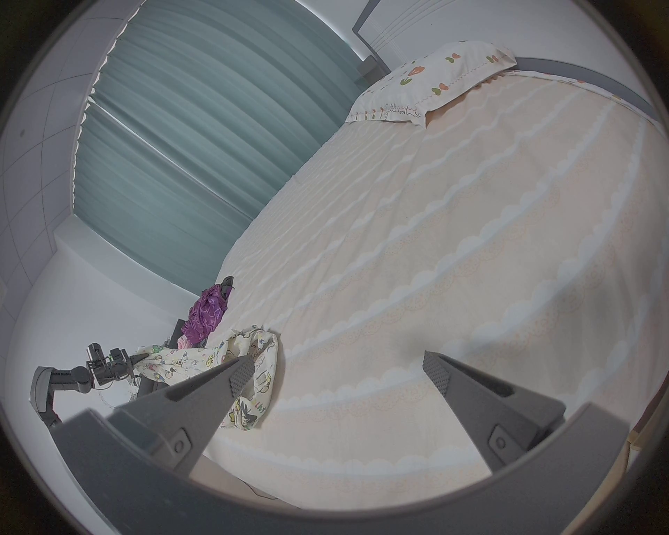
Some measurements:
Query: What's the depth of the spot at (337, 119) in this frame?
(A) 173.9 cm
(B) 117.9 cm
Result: (B)
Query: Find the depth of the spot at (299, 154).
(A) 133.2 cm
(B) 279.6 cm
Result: (A)
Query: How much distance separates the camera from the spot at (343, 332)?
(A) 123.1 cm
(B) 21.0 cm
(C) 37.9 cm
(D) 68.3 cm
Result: (B)
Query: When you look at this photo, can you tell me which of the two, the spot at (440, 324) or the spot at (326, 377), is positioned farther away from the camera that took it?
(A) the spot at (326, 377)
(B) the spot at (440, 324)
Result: (A)
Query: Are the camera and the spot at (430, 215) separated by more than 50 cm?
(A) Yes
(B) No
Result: (B)
